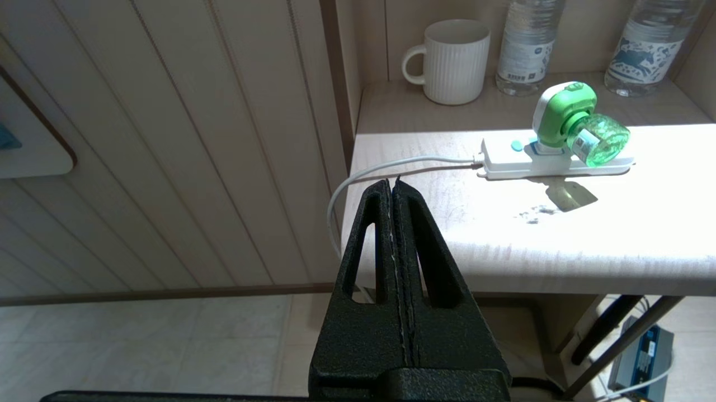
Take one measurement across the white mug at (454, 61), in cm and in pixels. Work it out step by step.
Real size ≈ 11.7 cm
Edges: (405, 53), (485, 66)
Size in the image = √((485 - 405)² + (66 - 53)²) = 81 px
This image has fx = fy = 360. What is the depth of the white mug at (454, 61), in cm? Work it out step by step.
Depth = focal length × real size / size in the image = 360 × 11.7 / 81 = 52.0 cm
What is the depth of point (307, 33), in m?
0.630
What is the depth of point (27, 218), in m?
1.083
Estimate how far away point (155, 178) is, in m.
0.923
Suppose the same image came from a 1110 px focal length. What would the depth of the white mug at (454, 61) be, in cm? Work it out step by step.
Depth = focal length × real size / size in the image = 1110 × 11.7 / 81 = 160.3 cm
